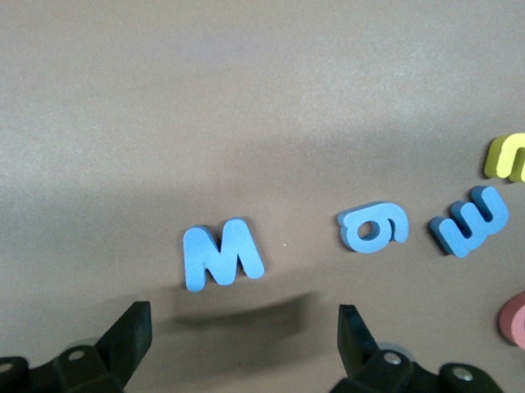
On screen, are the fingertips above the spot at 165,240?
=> no
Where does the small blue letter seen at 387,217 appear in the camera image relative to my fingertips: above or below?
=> above
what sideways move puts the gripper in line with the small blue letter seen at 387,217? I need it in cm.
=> right by 7.2cm
